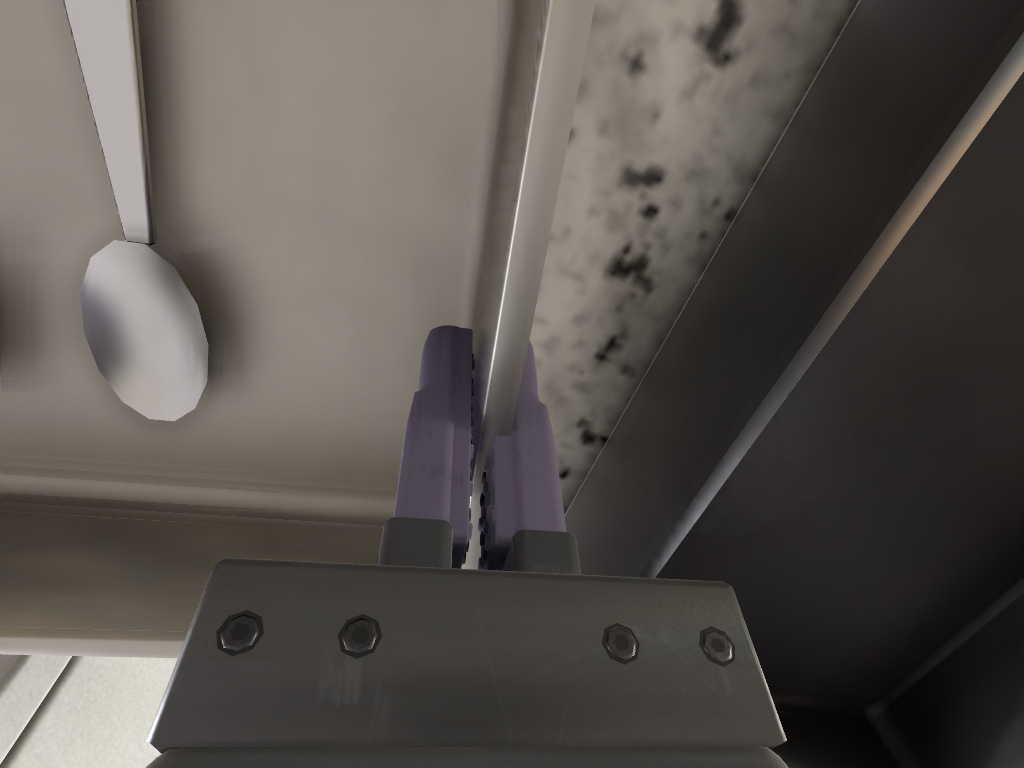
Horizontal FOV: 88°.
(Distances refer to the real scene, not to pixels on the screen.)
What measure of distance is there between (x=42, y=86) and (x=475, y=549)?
131 mm

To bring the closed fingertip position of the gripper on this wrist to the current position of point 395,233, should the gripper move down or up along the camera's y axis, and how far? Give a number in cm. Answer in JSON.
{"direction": "up", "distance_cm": 2.9}

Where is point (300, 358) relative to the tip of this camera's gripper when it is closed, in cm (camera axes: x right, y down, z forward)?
(-4.8, 0.0, 1.2)

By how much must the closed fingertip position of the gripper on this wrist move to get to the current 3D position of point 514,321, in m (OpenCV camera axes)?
(0.009, -0.004, -0.040)

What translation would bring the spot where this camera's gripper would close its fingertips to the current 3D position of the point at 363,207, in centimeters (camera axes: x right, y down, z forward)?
(-2.6, -3.4, -0.6)

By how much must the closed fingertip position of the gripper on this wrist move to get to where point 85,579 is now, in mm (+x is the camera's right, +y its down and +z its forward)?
(-98, 56, 2)

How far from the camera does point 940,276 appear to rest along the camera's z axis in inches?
7.82

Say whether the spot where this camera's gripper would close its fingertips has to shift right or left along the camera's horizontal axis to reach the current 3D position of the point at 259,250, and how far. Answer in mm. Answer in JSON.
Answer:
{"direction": "left", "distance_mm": 52}

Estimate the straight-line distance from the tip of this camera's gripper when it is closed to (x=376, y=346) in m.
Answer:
0.030

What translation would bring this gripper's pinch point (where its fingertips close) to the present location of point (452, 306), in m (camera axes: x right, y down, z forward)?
(-0.007, -0.013, 0.008)

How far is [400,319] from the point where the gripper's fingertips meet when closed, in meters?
0.025

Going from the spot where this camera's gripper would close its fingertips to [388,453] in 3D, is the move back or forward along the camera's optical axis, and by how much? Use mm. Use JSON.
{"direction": "forward", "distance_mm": 29}

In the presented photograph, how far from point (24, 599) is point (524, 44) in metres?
0.164

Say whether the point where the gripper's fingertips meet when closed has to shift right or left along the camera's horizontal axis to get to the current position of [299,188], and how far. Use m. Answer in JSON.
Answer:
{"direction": "left", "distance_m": 0.040}

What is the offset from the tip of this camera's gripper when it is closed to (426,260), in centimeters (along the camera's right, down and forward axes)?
(-1.3, -2.4, 0.2)

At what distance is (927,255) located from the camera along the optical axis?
194 millimetres

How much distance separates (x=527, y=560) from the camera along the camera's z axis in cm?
8.1

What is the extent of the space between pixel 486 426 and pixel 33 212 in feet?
0.376

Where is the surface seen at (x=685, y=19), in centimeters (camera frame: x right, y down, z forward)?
(5.0, -10.5, 15.2)

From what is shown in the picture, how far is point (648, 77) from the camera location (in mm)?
158
